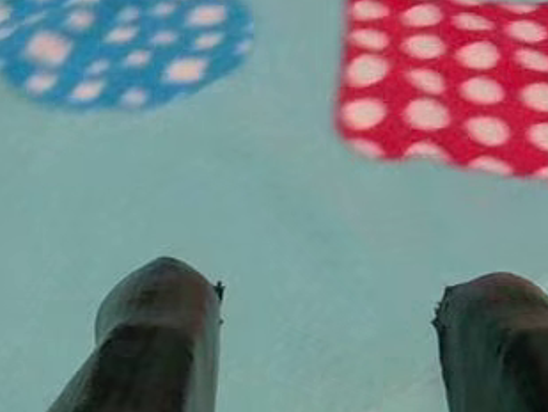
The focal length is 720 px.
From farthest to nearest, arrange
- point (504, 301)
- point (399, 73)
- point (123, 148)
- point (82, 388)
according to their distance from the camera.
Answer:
point (399, 73)
point (123, 148)
point (504, 301)
point (82, 388)

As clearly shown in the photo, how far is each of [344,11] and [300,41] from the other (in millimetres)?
40

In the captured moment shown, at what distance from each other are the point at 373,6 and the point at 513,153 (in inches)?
4.89

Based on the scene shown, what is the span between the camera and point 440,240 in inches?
10.51

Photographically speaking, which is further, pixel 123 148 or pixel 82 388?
pixel 123 148

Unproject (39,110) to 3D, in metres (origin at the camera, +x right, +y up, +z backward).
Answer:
(-0.099, 0.039, -0.305)

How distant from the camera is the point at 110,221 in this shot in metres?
0.261

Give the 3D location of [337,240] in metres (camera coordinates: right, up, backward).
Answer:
(0.023, -0.013, -0.263)

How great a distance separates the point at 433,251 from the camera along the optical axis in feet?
0.862

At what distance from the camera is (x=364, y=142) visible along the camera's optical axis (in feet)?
1.004

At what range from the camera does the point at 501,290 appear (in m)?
0.092

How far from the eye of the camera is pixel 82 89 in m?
0.318

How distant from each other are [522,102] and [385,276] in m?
0.135

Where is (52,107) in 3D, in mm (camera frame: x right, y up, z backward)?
(-94, 41, -307)

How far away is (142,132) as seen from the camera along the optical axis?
0.300 meters

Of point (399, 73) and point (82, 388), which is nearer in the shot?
point (82, 388)

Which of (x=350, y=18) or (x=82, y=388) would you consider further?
(x=350, y=18)

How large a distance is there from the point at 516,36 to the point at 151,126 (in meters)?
0.199

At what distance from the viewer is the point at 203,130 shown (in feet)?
0.998

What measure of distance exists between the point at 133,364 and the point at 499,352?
0.039 meters

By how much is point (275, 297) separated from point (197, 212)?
0.164ft

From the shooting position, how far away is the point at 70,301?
232mm

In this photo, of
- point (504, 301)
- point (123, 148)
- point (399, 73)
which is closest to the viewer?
point (504, 301)
